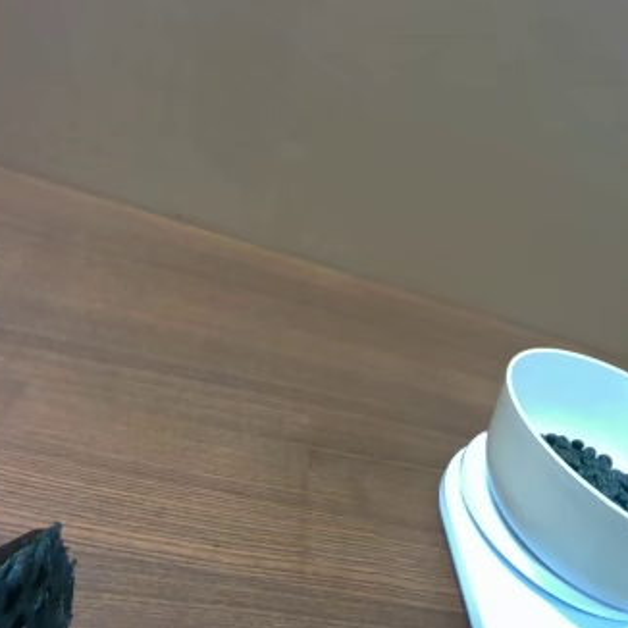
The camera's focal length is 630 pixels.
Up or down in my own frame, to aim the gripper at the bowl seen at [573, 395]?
down
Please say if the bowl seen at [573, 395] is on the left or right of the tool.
right
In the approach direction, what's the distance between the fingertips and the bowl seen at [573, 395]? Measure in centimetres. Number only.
27.5
